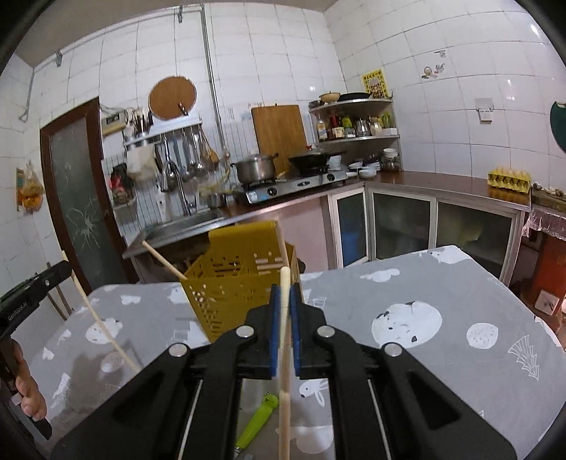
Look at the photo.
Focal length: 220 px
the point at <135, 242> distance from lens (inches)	40.0
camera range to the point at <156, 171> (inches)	50.7
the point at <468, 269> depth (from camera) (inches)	12.6
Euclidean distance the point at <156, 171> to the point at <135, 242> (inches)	22.0
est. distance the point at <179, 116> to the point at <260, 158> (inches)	29.0
